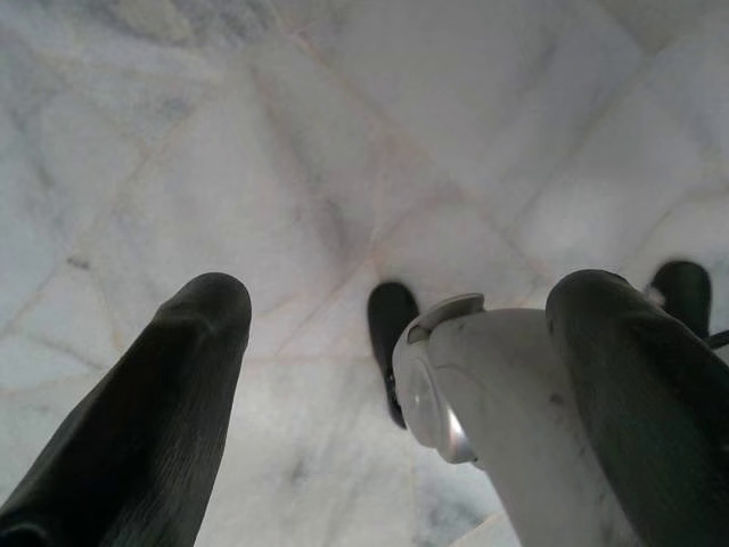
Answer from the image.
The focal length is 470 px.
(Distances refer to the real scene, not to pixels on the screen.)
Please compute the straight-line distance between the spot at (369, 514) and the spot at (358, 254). 13.7 in
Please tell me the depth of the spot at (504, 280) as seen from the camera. 23.5 in
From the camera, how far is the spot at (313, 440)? 24.3 in
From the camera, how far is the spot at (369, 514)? 24.5 in
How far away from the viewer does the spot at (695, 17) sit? 22.2 in
